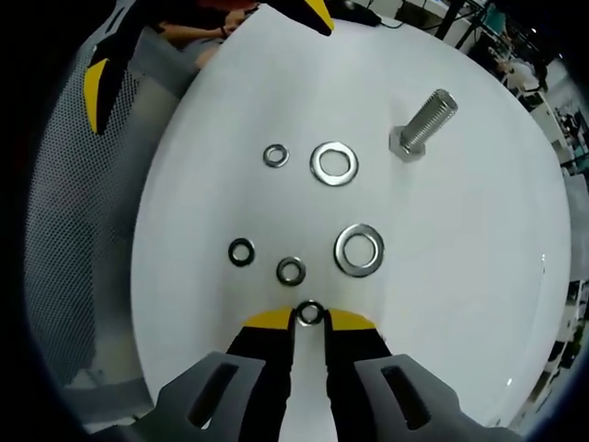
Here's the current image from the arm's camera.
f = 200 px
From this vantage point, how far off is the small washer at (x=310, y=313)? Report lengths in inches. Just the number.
4.8
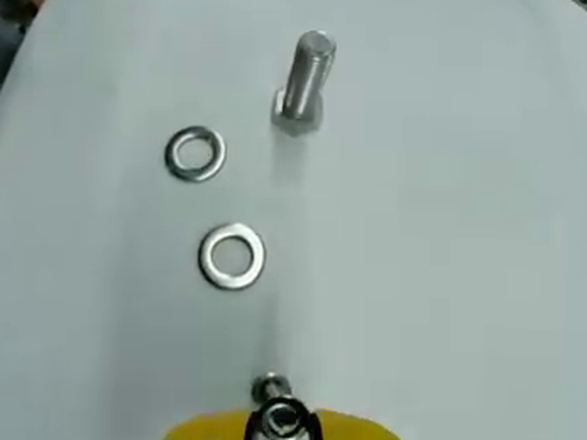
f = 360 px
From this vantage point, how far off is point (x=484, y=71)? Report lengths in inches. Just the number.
10.6
